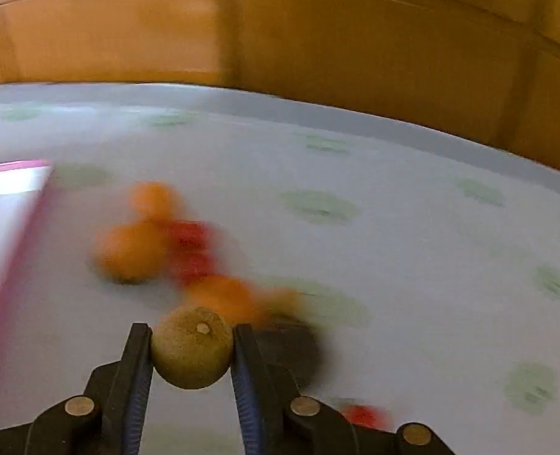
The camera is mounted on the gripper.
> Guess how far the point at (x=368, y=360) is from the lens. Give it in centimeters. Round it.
The camera is separated from the point at (x=368, y=360) by 23 centimeters.
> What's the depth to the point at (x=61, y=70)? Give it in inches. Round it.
The point at (x=61, y=70) lies at roughly 19 inches from the camera.
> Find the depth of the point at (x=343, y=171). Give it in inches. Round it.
The point at (x=343, y=171) has a depth from the camera of 15 inches.
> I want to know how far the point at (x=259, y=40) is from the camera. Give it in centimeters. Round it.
The point at (x=259, y=40) is at a depth of 44 centimeters.
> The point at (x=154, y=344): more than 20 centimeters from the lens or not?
No
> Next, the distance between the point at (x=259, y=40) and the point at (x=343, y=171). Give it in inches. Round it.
The estimated distance from the point at (x=343, y=171) to the point at (x=259, y=40) is 8 inches.
